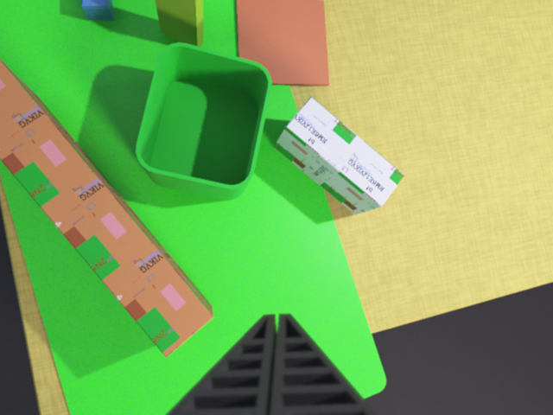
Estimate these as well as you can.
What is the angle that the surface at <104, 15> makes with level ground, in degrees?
90 deg.
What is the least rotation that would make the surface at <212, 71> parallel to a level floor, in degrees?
90 deg.
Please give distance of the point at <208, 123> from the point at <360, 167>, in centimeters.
15.5 centimeters.
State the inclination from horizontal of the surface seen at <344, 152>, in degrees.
0 deg.
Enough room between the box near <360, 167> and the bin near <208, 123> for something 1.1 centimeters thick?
Yes.
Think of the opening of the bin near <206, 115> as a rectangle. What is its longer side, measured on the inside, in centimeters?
10.4 centimeters.
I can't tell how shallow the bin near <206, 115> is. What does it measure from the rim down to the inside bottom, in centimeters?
6.9 centimeters.
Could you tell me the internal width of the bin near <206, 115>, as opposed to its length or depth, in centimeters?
8.8 centimeters.
